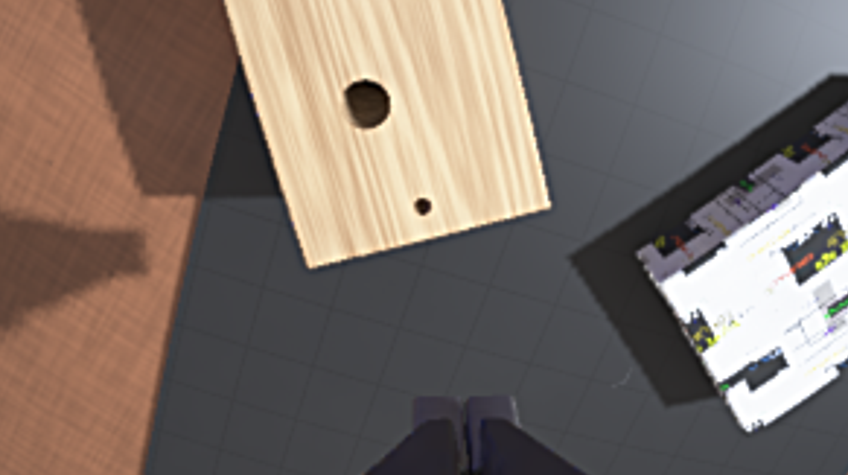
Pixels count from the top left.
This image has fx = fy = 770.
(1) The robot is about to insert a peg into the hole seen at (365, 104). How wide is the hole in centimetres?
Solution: 1.1
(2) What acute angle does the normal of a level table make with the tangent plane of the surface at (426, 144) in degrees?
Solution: 90
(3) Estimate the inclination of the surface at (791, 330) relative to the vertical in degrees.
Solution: 90
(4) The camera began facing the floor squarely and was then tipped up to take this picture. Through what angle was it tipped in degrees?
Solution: 21
